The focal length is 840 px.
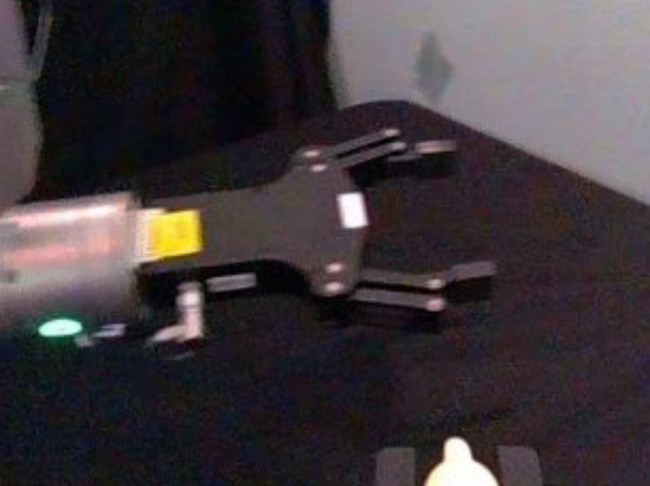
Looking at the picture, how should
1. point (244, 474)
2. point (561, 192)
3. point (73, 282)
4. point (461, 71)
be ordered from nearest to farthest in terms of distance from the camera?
point (73, 282) < point (244, 474) < point (561, 192) < point (461, 71)

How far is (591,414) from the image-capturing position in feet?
1.375

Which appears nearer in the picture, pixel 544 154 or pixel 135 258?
pixel 135 258

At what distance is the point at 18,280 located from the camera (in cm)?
34.5

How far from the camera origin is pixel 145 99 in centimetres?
95.8

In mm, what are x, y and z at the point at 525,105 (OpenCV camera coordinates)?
(171, -117, 698)

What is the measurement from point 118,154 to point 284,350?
1.694ft

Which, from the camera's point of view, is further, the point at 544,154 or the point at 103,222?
the point at 544,154

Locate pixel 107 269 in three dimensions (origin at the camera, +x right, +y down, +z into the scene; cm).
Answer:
(-8.7, 1.0, 35.1)

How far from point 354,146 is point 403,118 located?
1.461 ft

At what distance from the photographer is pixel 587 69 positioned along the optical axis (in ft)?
2.007

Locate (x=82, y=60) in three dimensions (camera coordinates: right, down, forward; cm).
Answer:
(-25.4, -19.3, 90.9)

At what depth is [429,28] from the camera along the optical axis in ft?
2.598

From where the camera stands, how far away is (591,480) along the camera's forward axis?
1.247 feet

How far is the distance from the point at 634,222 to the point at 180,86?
1.885ft

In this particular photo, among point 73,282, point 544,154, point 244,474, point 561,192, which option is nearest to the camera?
point 73,282

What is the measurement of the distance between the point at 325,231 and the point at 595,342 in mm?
199

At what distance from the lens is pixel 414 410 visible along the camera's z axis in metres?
0.447

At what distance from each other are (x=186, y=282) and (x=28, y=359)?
236 millimetres

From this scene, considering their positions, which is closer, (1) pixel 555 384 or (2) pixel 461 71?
(1) pixel 555 384

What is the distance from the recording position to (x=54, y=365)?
1.765ft

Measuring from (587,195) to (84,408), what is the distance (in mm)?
379

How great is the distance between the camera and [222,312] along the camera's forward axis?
1.855 ft
